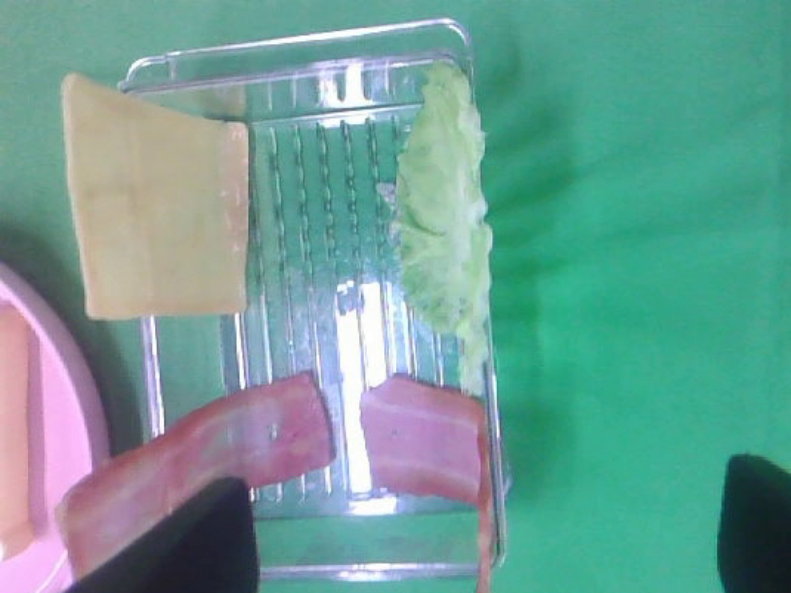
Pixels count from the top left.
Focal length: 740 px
Looking at this frame, should the TCP go left to align with the cheese at pixel 158,176?
A: Yes B: No
A
Along the approach direction, how far is the plate at pixel 67,420 past the fingertips?
A: 106mm B: 201mm
B
How much lateral travel brings the tool tip in line with the plate at pixel 67,420?
A: 178mm to the right B: 178mm to the left
B
In the gripper's camera frame: up or down to point at the cheese at pixel 158,176?
A: down B: up
B
